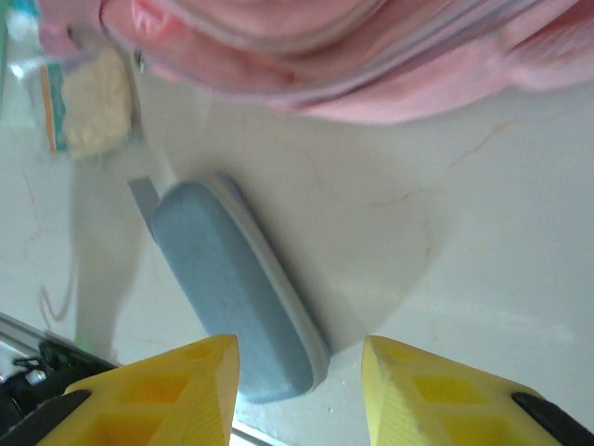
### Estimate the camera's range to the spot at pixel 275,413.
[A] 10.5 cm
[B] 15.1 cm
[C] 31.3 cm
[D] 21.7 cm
[C]

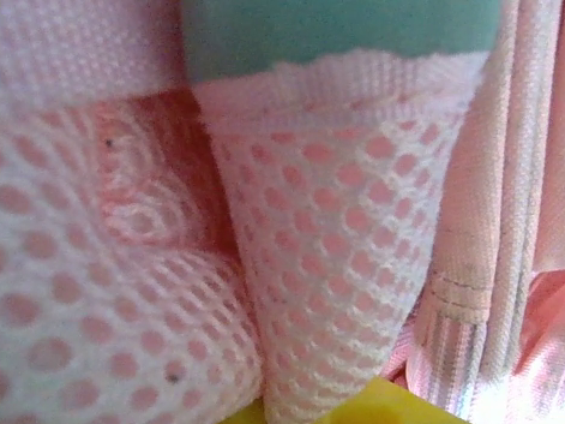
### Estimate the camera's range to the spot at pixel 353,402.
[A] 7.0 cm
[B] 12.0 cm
[A]

